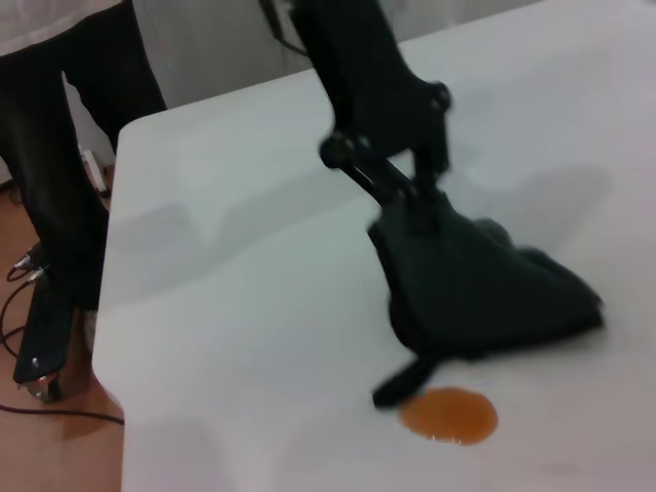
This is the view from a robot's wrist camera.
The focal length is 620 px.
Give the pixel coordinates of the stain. (450, 415)
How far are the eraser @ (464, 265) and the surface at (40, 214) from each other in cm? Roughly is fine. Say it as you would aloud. eraser not visible
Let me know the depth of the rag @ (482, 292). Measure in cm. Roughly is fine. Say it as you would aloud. thirty-five centimetres
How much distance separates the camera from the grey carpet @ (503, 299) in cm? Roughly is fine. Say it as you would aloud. can't see any grey carpet
